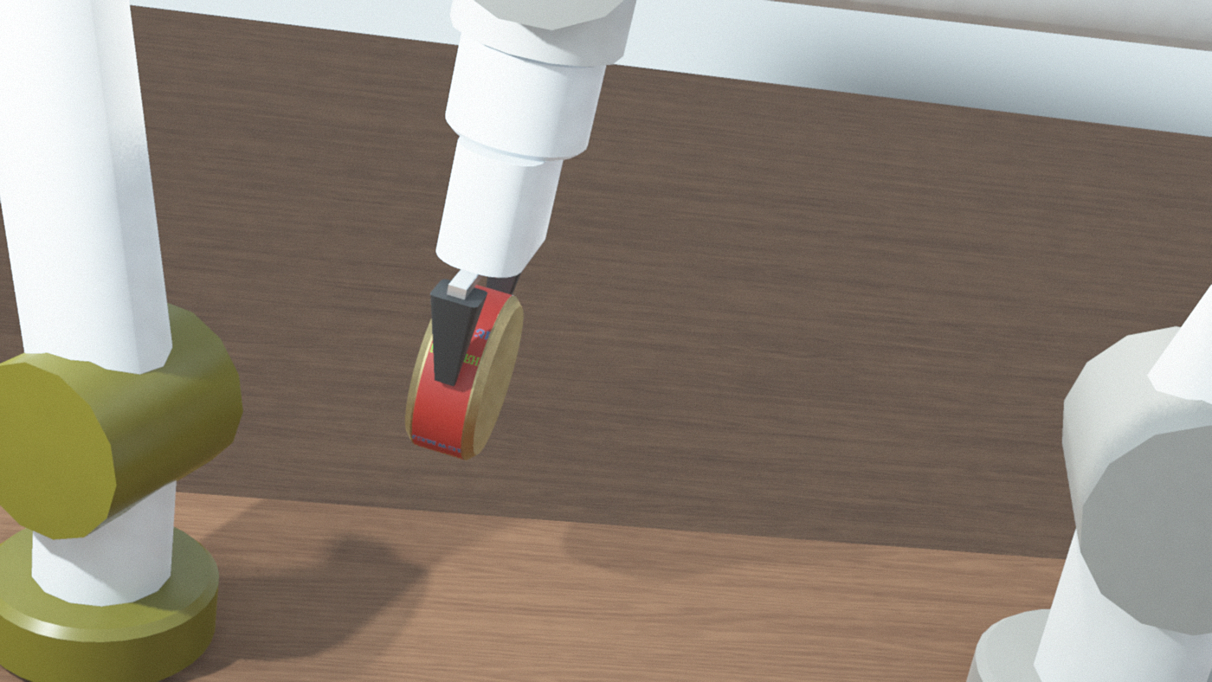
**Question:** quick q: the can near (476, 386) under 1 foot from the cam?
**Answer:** no

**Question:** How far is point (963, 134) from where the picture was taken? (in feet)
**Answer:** ~16.8 feet

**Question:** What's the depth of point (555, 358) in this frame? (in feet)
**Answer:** ~10.7 feet

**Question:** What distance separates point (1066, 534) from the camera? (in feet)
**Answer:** ~9.6 feet

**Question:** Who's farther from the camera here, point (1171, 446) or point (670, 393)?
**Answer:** point (670, 393)

